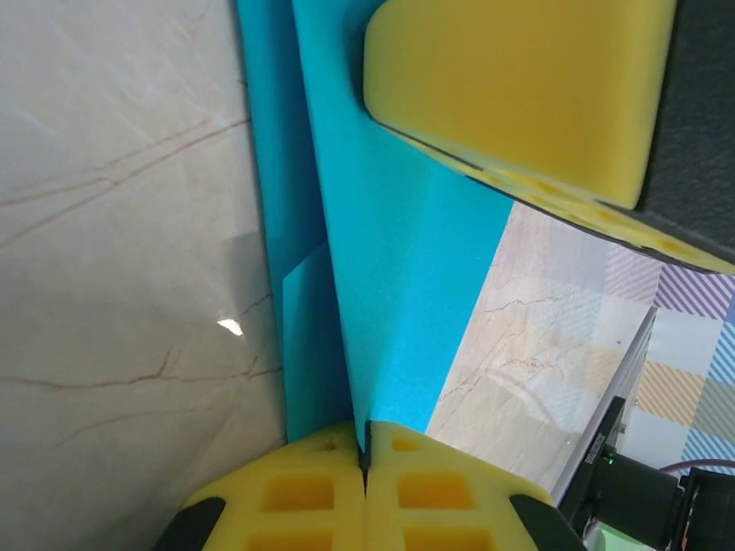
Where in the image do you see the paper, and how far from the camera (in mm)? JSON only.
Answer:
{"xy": [396, 276], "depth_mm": 88}

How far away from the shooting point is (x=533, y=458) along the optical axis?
239mm

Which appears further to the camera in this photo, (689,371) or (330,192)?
(689,371)

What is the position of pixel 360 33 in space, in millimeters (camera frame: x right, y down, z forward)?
(0, -35, 65)

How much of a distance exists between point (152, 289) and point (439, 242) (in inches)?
2.54

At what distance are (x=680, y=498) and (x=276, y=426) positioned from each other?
424 mm

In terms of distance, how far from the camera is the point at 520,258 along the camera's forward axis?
5.96 inches

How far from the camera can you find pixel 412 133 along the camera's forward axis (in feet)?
0.203

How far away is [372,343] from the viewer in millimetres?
85

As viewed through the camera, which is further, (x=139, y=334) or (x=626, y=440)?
(x=626, y=440)

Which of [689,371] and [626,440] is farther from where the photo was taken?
[626,440]

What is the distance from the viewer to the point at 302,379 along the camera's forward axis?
0.252ft

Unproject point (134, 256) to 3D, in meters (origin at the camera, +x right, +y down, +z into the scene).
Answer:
(-0.026, -0.002, 0.052)

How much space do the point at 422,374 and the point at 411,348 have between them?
1.1 cm

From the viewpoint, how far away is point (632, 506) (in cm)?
37.3

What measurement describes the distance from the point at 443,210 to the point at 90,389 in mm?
74

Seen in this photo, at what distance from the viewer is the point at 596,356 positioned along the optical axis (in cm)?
31.9

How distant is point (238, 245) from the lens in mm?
63
